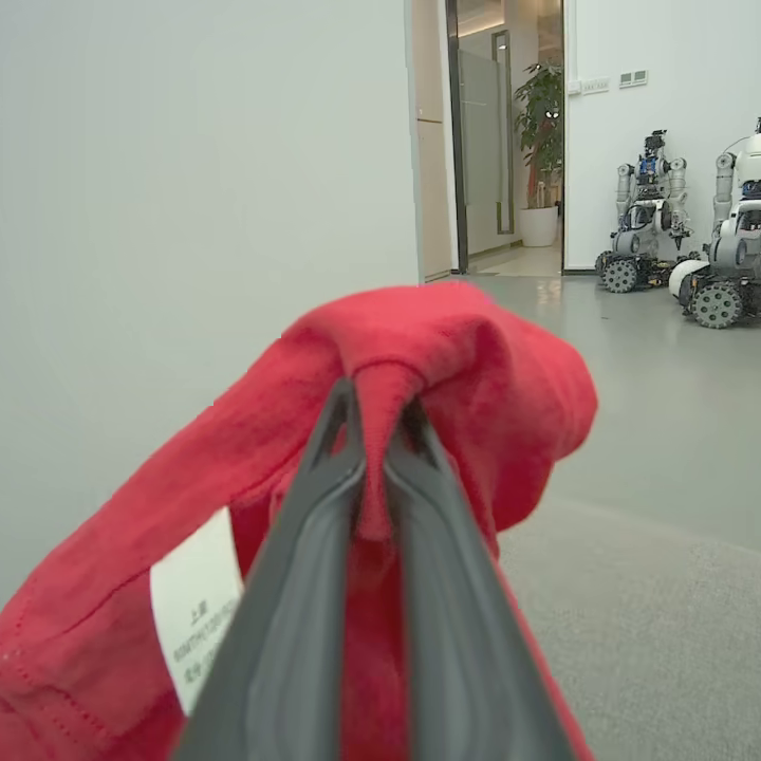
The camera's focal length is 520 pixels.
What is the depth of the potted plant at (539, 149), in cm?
426.5
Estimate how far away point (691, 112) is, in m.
3.244
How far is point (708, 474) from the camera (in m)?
1.351
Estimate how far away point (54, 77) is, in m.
0.521
